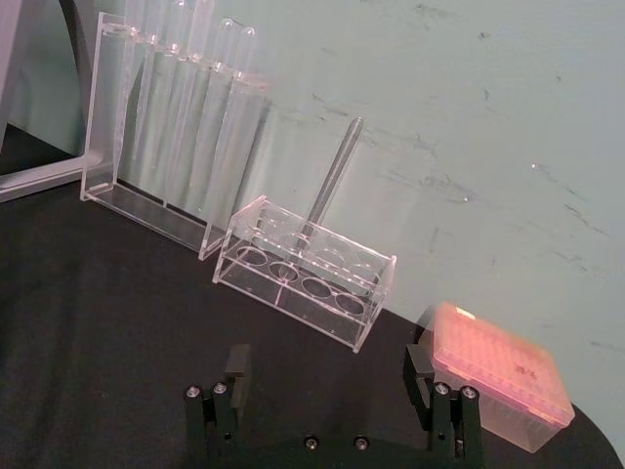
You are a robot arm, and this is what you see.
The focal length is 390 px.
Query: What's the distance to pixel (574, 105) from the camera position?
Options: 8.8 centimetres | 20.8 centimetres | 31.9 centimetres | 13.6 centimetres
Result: 31.9 centimetres
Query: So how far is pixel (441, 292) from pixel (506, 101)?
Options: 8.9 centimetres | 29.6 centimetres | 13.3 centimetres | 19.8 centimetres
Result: 19.8 centimetres
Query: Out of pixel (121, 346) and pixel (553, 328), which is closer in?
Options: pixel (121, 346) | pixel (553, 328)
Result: pixel (121, 346)
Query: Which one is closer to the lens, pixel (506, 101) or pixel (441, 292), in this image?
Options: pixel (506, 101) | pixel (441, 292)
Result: pixel (506, 101)
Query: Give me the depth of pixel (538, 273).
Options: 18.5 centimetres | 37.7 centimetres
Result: 37.7 centimetres
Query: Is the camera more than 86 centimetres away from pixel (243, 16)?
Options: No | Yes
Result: No
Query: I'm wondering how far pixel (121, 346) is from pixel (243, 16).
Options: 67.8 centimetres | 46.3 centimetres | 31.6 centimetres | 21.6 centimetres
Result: 31.6 centimetres
